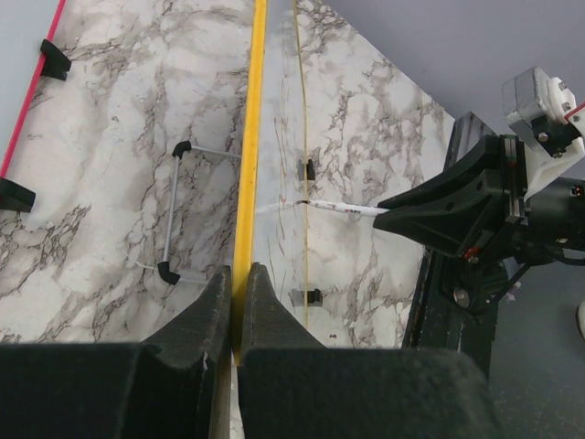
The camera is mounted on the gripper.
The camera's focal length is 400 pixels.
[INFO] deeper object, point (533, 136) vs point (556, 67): point (556, 67)
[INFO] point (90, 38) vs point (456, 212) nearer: point (456, 212)
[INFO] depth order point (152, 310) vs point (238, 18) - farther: point (238, 18)
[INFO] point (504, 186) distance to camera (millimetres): 298
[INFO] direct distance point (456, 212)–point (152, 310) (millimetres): 272
